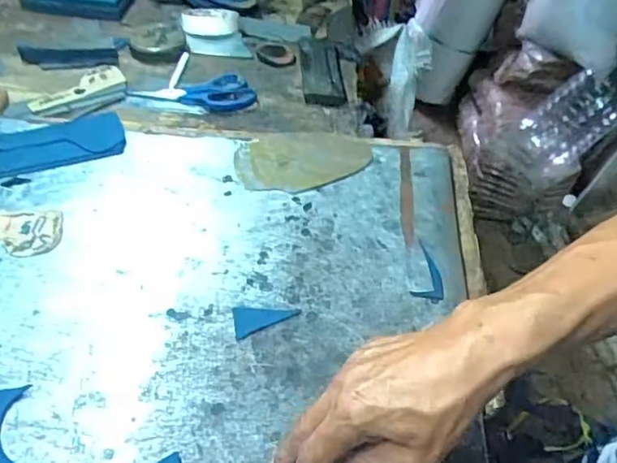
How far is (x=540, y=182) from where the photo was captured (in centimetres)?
178.6

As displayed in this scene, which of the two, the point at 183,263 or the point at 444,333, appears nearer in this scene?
the point at 444,333

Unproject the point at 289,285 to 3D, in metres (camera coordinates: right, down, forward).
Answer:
(-0.017, 0.048, 0.510)

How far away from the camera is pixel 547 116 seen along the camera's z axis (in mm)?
1720

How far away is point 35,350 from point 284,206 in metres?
0.256

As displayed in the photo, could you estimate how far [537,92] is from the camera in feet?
6.459

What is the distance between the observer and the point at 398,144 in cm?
63.5

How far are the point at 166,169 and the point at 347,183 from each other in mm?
189

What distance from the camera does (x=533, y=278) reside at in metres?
0.346

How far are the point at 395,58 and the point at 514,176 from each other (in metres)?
0.796

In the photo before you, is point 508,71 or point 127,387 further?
point 508,71

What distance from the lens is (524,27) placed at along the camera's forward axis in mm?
1872

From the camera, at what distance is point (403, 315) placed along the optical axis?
49.2cm

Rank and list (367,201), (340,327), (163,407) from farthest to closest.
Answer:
1. (367,201)
2. (340,327)
3. (163,407)

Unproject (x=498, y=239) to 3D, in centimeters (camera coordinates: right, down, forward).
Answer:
(61.4, 2.5, 185.2)

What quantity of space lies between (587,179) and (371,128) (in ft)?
2.966

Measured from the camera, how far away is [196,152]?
2.040 ft

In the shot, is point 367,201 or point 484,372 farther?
point 367,201

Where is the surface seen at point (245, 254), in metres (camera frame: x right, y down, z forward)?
(-0.058, 0.021, 0.531)

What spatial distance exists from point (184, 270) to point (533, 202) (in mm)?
1528

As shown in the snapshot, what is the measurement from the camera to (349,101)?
29.71 inches

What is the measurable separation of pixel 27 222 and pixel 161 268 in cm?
14.1

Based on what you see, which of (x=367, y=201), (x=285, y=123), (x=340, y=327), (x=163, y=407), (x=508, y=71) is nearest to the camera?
(x=163, y=407)
